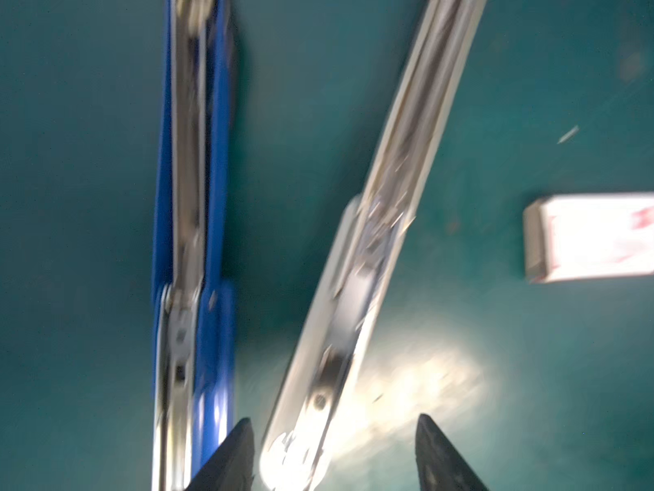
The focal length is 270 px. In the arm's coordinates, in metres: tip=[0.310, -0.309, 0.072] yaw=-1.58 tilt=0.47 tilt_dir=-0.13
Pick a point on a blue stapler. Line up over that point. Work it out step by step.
Blue stapler: pixel (193, 295)
Going straight down, the gripper lands at: (325, 384)
Error right in the image ≈ -0.060 m
Error up in the image ≈ 0.040 m
Image right, in the arm's axes = (cos(yaw), sin(yaw)) = (cos(-1.58), sin(-1.58)) = (-0.009, -1.000)
Image up, in the arm's axes = (-sin(yaw), cos(yaw)) = (1.000, -0.009)
Move = error right × image right + error up × image up = -0.060 × (-0.009, -1.000) + 0.040 × (1.000, -0.009) = (0.041, 0.060) m
New position = tip + move = (0.310, -0.309) + (0.041, 0.060) = (0.351, -0.249) m
Length of the move = √(0.041² + 0.060²) = 0.073 m
Lined up already (within 0.02 m)? 0.073 ≥ 0.02, so no
